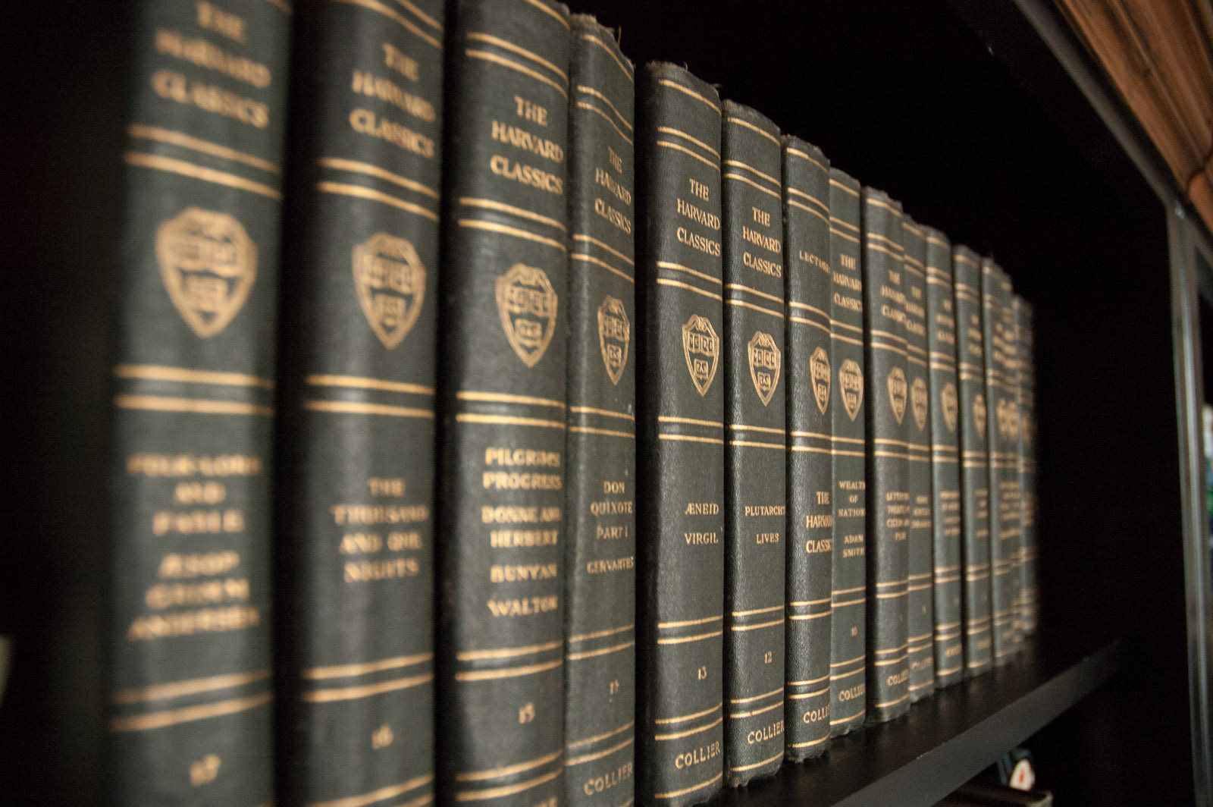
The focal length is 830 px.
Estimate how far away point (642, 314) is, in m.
0.24
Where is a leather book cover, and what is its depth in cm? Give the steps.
Pixel: (755, 446)
Edge pixels: (750, 111), (755, 776)
Apparent span = √((755 − 750)² + (776 − 111)²) = 665 px
Real span ≈ 20.3 cm
Depth = focal length × real span ÷ apparent span = 830 × 20.3 ÷ 665 = 25.3 cm
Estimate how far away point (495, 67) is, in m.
0.19
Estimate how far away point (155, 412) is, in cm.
13.8
